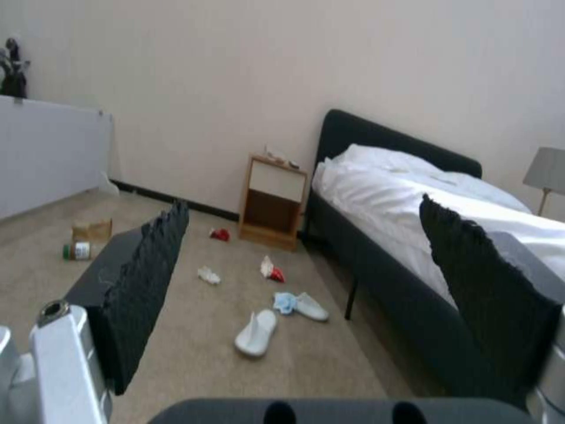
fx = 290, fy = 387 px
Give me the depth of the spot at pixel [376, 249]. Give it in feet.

4.1 ft

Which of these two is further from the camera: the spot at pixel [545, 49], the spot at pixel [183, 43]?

The spot at pixel [545, 49]

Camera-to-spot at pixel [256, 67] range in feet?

7.0 ft

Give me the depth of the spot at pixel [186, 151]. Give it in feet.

7.1 ft

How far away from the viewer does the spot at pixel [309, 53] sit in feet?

7.1 ft

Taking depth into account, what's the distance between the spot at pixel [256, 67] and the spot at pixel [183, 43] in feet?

1.7 ft

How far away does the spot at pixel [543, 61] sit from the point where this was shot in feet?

8.0 ft

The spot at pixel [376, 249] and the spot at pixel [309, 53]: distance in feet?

4.6 ft

